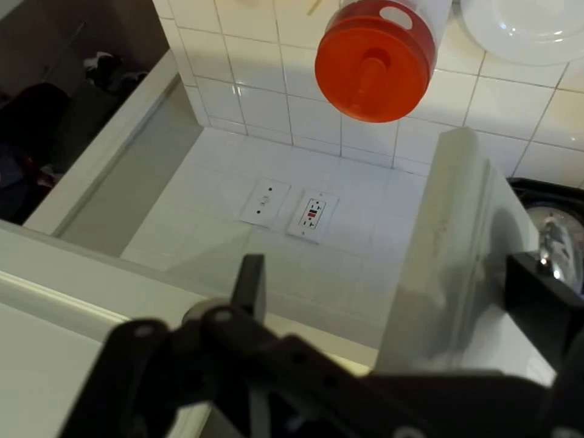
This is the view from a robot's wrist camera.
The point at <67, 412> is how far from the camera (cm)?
It's roughly 40.3 cm from the lens.
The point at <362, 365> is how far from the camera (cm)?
It's roughly 44.9 cm from the lens.
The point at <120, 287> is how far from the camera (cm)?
It's roughly 47.4 cm from the lens.
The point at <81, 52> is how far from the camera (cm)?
It's roughly 240.8 cm from the lens.
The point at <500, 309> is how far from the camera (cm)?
It's roughly 16.0 cm from the lens.
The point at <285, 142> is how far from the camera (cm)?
It's roughly 101.6 cm from the lens.
